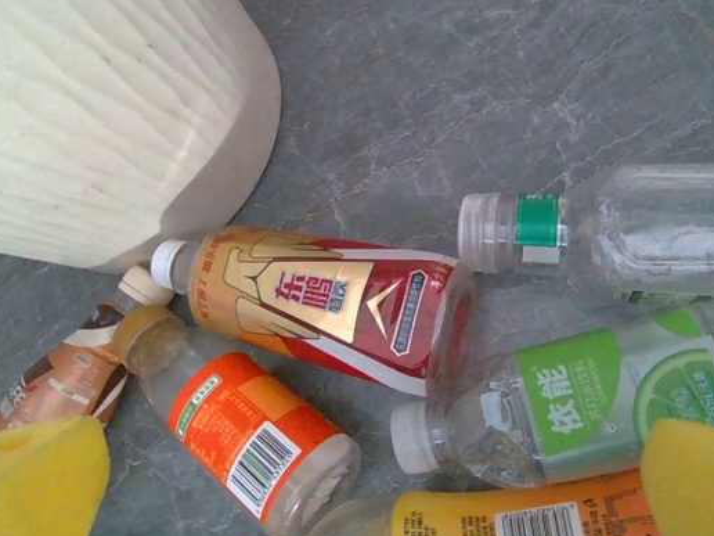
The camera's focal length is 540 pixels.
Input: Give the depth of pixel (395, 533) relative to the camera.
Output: 23.3 centimetres or so.
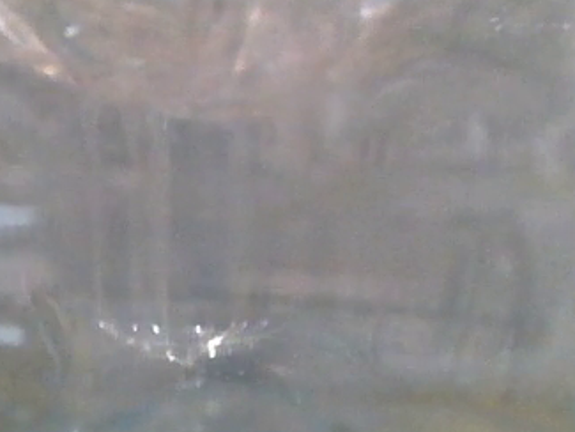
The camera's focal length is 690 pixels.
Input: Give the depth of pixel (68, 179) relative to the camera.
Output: 21.4 centimetres or so.
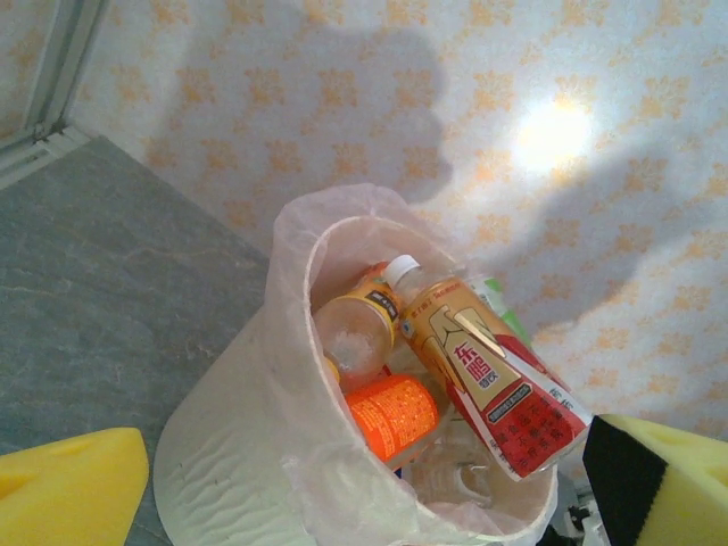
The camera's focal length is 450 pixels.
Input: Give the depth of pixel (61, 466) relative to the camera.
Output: 7.4 centimetres or so.
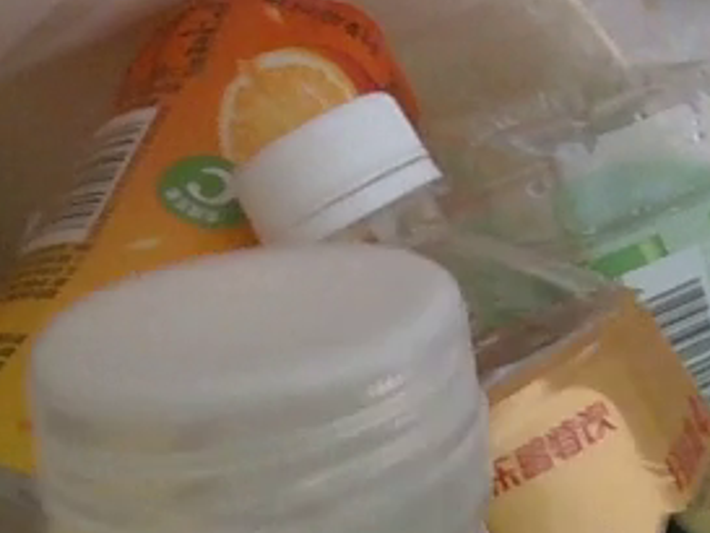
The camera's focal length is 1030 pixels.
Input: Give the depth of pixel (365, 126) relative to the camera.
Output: 15.5 centimetres or so.
